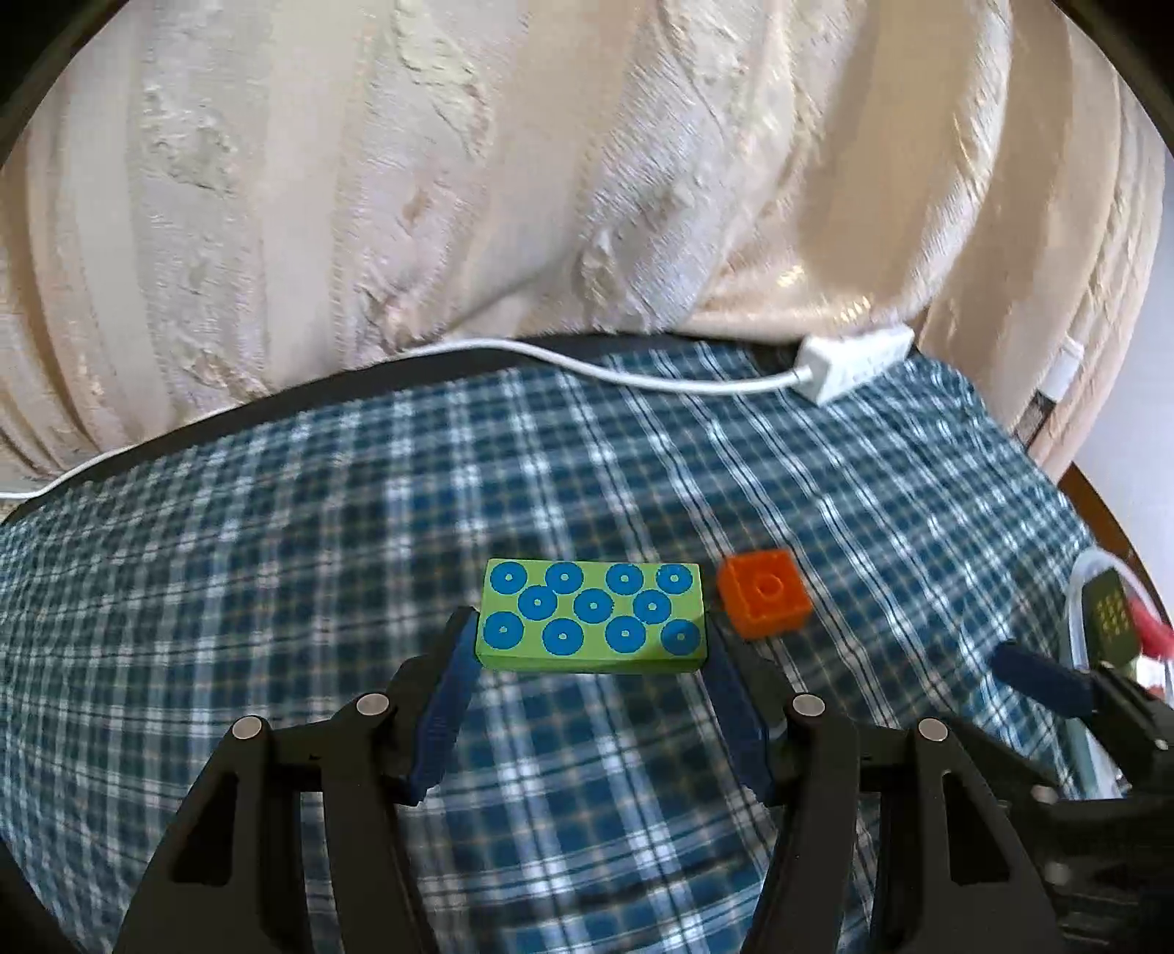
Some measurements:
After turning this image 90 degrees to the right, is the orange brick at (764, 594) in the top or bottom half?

Bottom.

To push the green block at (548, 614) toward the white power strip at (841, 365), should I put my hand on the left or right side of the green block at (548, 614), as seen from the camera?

Left.

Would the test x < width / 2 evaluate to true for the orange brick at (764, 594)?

No.

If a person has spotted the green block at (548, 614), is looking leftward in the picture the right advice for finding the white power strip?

No.

